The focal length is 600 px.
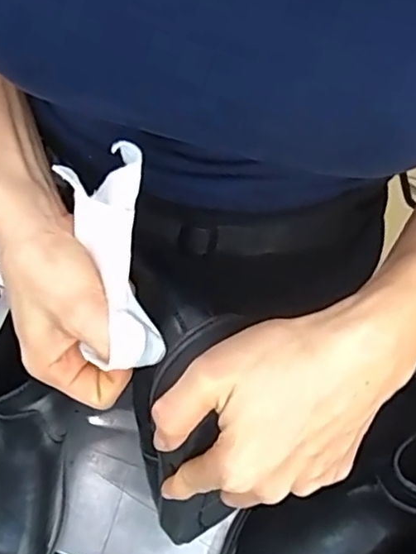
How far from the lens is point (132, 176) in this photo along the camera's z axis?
295 mm

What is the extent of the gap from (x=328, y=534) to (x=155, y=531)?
0.494ft

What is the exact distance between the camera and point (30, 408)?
40.2 centimetres

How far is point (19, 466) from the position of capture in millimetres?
441

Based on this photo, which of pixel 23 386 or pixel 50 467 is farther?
pixel 50 467

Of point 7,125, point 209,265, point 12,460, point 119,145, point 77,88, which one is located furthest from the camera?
point 12,460

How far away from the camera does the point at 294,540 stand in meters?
0.467

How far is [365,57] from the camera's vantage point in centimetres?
22.3

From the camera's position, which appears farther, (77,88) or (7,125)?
(7,125)

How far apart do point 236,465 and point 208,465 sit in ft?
0.074

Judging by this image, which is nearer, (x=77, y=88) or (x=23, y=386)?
(x=77, y=88)

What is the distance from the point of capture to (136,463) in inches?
21.00

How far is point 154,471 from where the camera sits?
383 mm

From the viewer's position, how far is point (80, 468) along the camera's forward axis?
0.523 metres

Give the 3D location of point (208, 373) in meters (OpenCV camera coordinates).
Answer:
(0.000, 0.044, 0.274)

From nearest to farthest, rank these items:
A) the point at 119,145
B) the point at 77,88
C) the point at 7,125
the point at 77,88 → the point at 119,145 → the point at 7,125

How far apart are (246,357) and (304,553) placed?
0.260m

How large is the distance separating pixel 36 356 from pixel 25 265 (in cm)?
5.0

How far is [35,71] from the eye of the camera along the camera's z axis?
0.248 m

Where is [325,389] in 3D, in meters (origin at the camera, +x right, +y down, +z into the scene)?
(0.052, 0.051, 0.274)

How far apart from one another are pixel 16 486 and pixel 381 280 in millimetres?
318

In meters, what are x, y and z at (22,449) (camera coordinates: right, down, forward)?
(-0.140, 0.131, 0.436)

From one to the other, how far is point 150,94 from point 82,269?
3.69 inches
